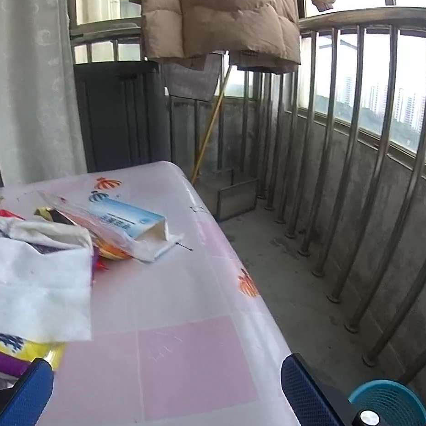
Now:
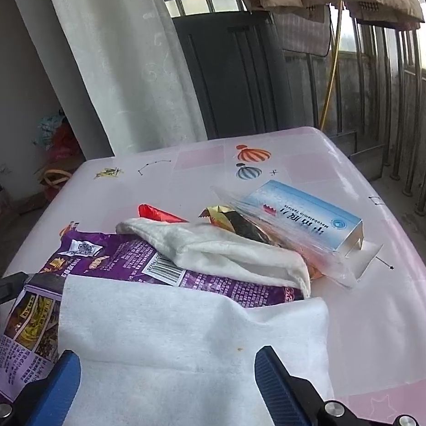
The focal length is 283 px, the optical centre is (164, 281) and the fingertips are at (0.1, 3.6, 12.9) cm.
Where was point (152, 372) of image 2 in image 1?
out of view
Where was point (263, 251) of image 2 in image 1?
[60, 226]
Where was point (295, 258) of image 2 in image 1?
[81, 229]
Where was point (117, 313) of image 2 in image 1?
out of view
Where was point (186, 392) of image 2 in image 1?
out of view
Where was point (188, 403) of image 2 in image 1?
out of view
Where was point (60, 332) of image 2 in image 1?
out of view
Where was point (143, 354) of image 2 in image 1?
out of view
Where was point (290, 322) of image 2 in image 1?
[63, 256]
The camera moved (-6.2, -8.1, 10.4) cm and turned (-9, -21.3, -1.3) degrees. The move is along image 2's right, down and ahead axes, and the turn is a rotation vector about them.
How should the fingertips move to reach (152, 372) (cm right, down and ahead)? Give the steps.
Same point in image 1: out of view, so can't triangulate
Depth by eye ≈ 13.4 cm
Right of the camera ≈ -0.6 cm
Down from the camera ≈ 4.5 cm
Offset = (right, down, depth) - fingertips = (-0.6, 4.5, 13.4) - (0.1, 3.6, 12.9) = (-0.7, 0.9, 0.5) cm
Would the fingertips close on that exact spot? yes
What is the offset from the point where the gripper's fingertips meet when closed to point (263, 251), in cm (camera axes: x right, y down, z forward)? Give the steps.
Same point in image 1: (60, 226)
Lens distortion: too large to triangulate
Depth by eye ≈ 17.0 cm
Right of the camera ≈ 6.2 cm
Down from the camera ≈ -1.9 cm
Offset = (right, down, depth) - fingertips = (6.2, -1.9, 17.0) - (0.1, 3.6, 12.9) = (6.1, -5.5, 4.1) cm
Would the fingertips close on that exact spot? no
